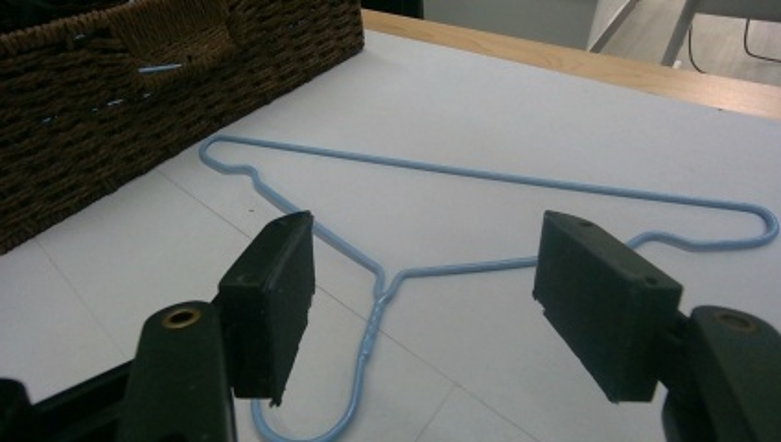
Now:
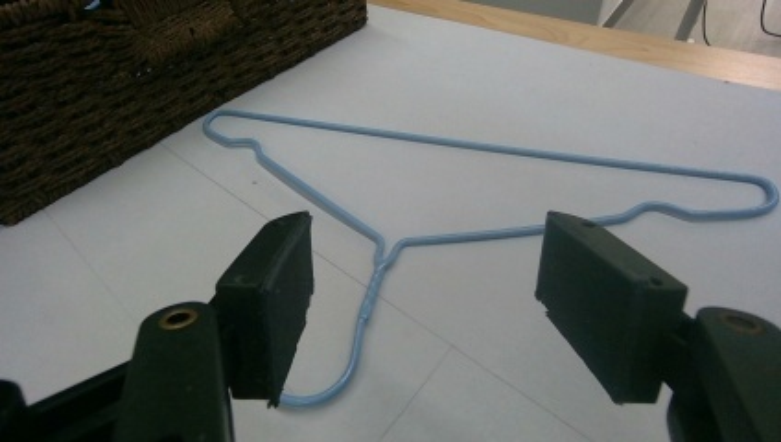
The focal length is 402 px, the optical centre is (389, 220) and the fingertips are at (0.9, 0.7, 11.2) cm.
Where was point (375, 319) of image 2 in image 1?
[376, 355]
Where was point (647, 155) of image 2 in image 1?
[646, 183]
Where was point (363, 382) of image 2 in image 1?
[364, 424]
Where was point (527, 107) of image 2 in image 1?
[525, 134]
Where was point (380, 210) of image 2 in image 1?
[379, 240]
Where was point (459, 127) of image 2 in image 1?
[458, 155]
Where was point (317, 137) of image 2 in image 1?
[315, 164]
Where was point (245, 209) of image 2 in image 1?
[242, 238]
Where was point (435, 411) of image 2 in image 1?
out of view
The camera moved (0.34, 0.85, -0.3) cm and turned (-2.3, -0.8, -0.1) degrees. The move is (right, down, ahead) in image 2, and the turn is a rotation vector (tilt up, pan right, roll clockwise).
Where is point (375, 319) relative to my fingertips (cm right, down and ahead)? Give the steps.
Same point in image 1: (376, 355)
Lens distortion: small
Without the rotation = (376, 355) rotated by (2.3, 0.8, 0.1) degrees = (382, 337)
Disparity in y = 337 − 319 = 18 px
Pixels from centre = 337 − 220 = 117 px
Depth = (focal length × move down − pixels from centre × move ahead) ÷ disparity = (402 × 0.85 − 117 × (-0.3)) ÷ 18 = (341.7 − (-35.1)) ÷ 18 = 376.8 ÷ 18 = 20.9 cm
Right of the camera = (x − centre x) × depth ÷ focal length = (375 − 389) × 20.9 ÷ 402 = -0.7 cm
Down from the camera = (y − centre y) × depth ÷ focal length = (319 − 220) × 20.9 ÷ 402 = 5.1 cm
Offset = (right, down, depth) − fingertips = (-0.7, 5.1, 20.9) − (0.9, 0.7, 11.2) = (-1.6, 4.4, 9.7) cm
If I closed now, would that point be between the fingertips? no
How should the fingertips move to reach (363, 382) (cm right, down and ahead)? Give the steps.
Same point in image 1: (364, 424)
Lens distortion: small
Without the rotation = (364, 424) rotated by (2.3, 0.8, 0.1) degrees = (370, 404)
Disparity in y = 404 − 382 = 22 px
Pixels from centre = 404 − 220 = 184 px
Depth = (focal length × move down − pixels from centre × move ahead) ÷ disparity = (402 × 0.85 − 184 × (-0.3)) ÷ 22 = (341.7 − (-55.2)) ÷ 22 = 396.9 ÷ 22 = 18.0 cm
Right of the camera = (x − centre x) × depth ÷ focal length = (363 − 389) × 18.0 ÷ 402 = -1.2 cm
Down from the camera = (y − centre y) × depth ÷ focal length = (382 − 220) × 18.0 ÷ 402 = 7.3 cm
Offset = (right, down, depth) − fingertips = (-1.2, 7.3, 18.0) − (0.9, 0.7, 11.2) = (-2.1, 6.6, 6.8) cm
If I closed now, would that point be between the fingertips? no
